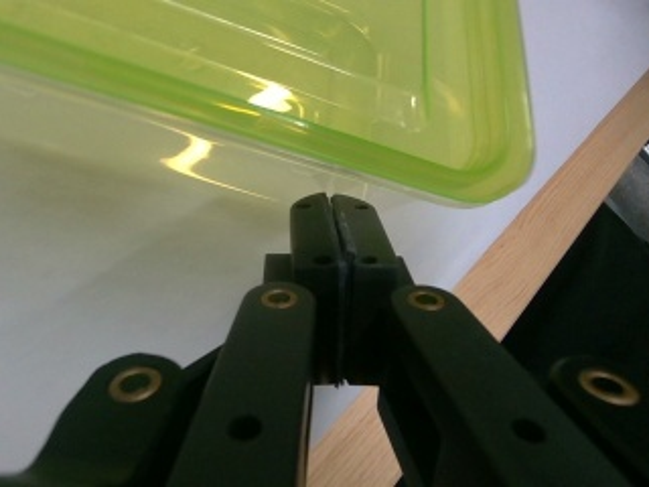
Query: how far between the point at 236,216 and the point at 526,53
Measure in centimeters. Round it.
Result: 16
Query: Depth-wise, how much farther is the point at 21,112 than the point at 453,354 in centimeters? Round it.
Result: 6
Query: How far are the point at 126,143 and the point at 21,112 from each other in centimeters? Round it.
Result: 3
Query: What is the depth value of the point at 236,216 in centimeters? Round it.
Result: 14
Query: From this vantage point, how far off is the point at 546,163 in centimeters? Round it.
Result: 20
